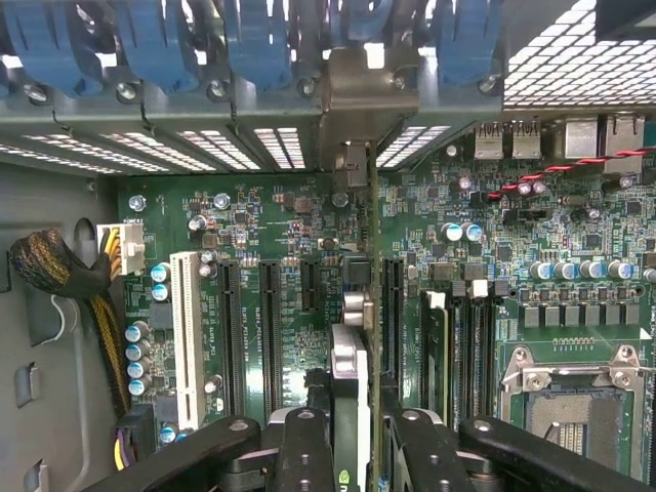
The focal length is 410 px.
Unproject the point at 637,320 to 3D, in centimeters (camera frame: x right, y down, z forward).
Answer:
(15.8, 3.5, 20.4)

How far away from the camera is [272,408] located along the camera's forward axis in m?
0.208

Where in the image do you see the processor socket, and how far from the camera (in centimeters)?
(574,410), 21.0 centimeters

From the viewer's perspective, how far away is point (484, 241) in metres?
0.204

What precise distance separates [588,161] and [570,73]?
0.053 metres

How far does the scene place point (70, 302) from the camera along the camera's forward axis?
159mm

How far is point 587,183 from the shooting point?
20.3cm

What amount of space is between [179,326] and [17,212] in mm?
81

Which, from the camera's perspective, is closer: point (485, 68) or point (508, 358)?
point (485, 68)

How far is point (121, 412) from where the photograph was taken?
0.664ft

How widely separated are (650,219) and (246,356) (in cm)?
21.9

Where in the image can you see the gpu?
[349, 374]

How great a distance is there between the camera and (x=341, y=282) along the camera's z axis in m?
0.204

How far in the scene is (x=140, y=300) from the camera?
0.666 feet

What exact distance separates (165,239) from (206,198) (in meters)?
0.029

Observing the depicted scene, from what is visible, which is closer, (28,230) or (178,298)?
(28,230)

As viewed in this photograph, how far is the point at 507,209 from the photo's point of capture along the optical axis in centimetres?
20.2

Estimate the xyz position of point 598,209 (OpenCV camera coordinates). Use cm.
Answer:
(13.8, -2.1, 20.4)

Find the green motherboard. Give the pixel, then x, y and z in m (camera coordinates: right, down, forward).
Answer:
[277,220], at (-0.025, -0.015, 0.202)
